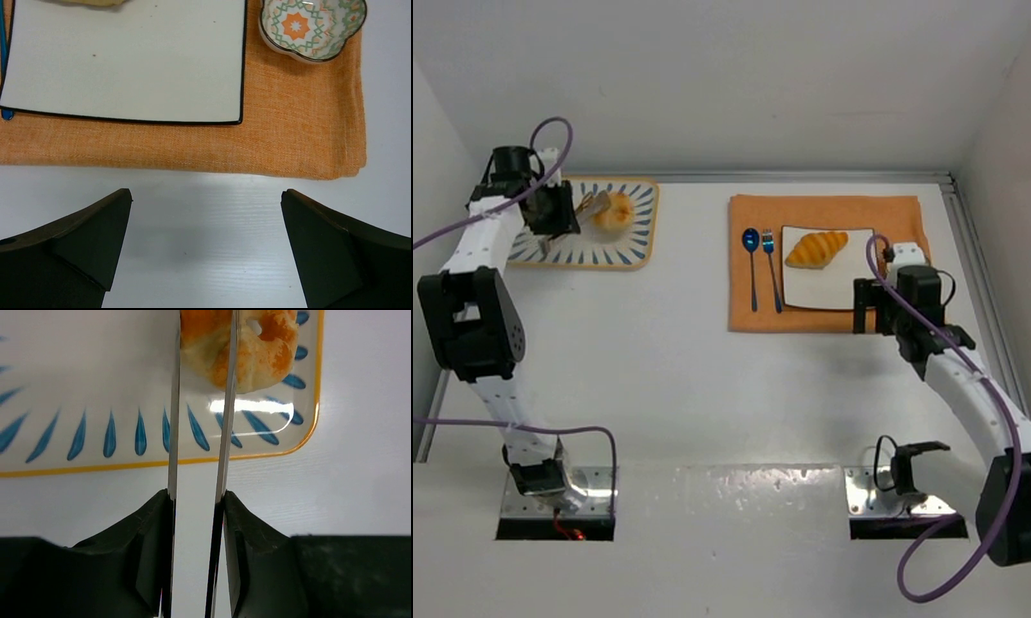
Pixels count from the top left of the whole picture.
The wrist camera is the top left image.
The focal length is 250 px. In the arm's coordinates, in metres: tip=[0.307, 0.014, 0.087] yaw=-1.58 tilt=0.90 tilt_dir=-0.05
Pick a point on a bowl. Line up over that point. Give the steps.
Bowl: pixel (313, 26)
Going straight down, the gripper lands at: (200, 183)
Error right in the picture ≈ 0.117 m
Error up in the picture ≈ 0.161 m
Picture right, in the arm's axes = (cos(yaw), sin(yaw)) = (cos(-1.58), sin(-1.58)) = (-0.009, -1.000)
Picture up, in the arm's axes = (-sin(yaw), cos(yaw)) = (1.000, -0.009)
Move = error right × picture right + error up × picture up = 0.117 × (-0.009, -1.000) + 0.161 × (1.000, -0.009) = (0.160, -0.118) m
Goal = tip + move = (0.307, 0.014) + (0.160, -0.118) = (0.467, -0.104) m
Length of the move = √(0.160² + (-0.118)²) = 0.199 m
Lined up before the move (within 0.02 m)? 0.199 ≥ 0.02, so no
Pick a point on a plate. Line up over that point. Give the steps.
Plate: pixel (128, 64)
Going straight down, the gripper lands at: (200, 183)
Error right in the picture ≈ -0.069 m
Error up in the picture ≈ 0.114 m
Picture right, in the arm's axes = (cos(yaw), sin(yaw)) = (cos(-1.58), sin(-1.58)) = (-0.009, -1.000)
Picture up, in the arm's axes = (-sin(yaw), cos(yaw)) = (1.000, -0.009)
Move = error right × picture right + error up × picture up = -0.069 × (-0.009, -1.000) + 0.114 × (1.000, -0.009) = (0.115, 0.068) m
Goal = tip + move = (0.307, 0.014) + (0.115, 0.068) = (0.422, 0.082) m
Length of the move = √(0.115² + 0.068²) = 0.134 m
Lined up before the move (within 0.02 m)? 0.134 ≥ 0.02, so no
